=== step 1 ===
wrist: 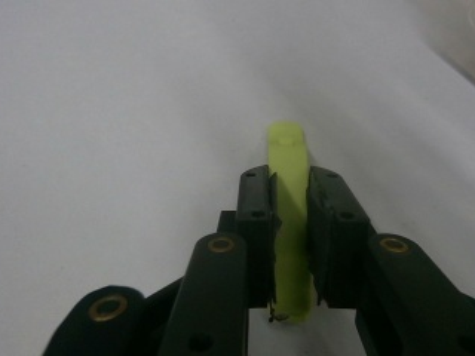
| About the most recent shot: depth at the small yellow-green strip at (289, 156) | 92 millimeters |
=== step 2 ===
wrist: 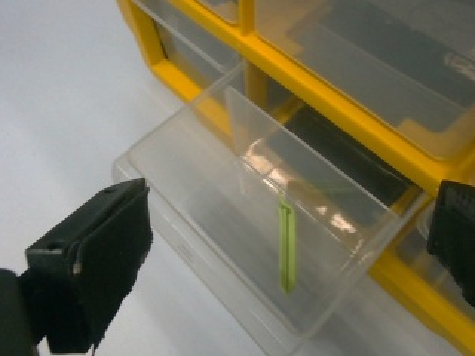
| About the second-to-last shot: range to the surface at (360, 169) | 115 millimeters |
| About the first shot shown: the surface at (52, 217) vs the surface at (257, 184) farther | The surface at (52, 217) |
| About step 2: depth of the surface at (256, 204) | 256 millimeters |
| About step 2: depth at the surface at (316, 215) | 232 millimeters |
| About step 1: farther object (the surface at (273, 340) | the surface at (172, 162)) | The surface at (172, 162) |
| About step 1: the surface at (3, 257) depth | 112 millimeters |
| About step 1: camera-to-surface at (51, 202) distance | 118 millimeters |
